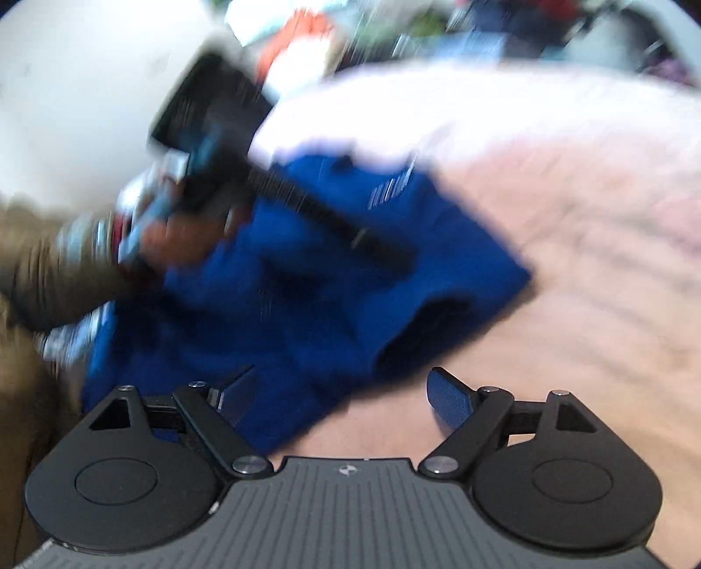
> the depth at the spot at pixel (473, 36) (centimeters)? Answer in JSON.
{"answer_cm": 123.3}
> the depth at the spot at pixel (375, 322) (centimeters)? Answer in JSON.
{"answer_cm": 20.5}
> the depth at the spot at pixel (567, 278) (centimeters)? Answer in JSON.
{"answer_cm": 17.7}
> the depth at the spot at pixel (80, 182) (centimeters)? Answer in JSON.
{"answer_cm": 180.3}
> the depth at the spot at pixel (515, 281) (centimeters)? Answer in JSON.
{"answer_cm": 18.6}
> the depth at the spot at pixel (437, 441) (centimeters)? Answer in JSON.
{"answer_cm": 15.4}
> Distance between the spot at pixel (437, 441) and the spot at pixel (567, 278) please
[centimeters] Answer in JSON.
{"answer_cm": 13.2}
